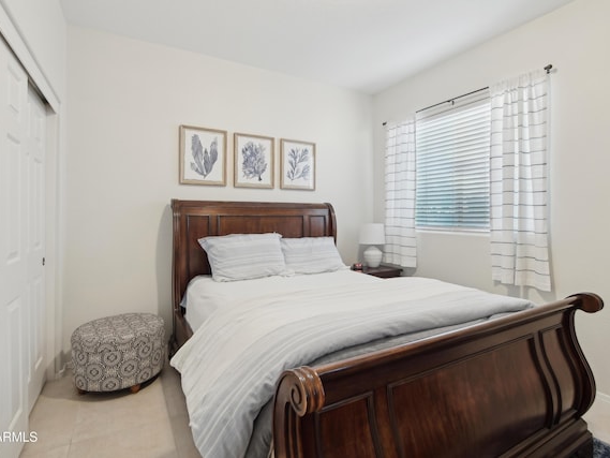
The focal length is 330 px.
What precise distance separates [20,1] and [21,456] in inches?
86.6

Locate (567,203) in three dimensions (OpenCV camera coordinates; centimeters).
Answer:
(190, -19, 237)

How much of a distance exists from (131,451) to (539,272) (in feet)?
9.51

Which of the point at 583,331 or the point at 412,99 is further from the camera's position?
the point at 412,99

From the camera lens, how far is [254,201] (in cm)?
336

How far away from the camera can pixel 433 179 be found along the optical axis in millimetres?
3441

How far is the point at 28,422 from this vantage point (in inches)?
72.8

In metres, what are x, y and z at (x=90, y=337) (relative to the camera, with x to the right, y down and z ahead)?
(-1.41, 0.71, 2.14)

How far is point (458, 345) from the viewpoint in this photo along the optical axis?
121 centimetres

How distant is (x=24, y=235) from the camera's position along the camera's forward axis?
177cm

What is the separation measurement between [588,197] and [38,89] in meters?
3.66

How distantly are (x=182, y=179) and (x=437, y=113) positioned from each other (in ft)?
8.55

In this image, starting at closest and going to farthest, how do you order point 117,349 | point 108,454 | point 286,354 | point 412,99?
point 286,354
point 108,454
point 117,349
point 412,99

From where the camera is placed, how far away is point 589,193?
2269 mm

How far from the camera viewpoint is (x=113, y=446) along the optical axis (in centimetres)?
172

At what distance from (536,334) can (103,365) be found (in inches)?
98.0

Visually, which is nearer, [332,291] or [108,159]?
[332,291]

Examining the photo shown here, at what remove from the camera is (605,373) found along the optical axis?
7.26 ft

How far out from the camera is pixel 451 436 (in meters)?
1.15

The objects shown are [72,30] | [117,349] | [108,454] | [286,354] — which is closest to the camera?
[286,354]

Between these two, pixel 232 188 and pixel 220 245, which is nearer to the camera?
pixel 220 245

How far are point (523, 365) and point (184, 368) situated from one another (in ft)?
5.36

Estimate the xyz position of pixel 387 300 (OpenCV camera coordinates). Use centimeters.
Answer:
(45, 40, 180)
